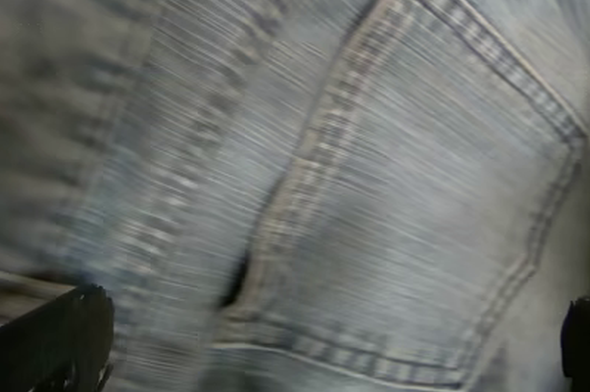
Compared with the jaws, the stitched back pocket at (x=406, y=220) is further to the right in the image.
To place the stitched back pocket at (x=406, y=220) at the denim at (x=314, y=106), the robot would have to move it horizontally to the left in the image.
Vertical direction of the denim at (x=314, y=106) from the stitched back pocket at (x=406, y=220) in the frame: up
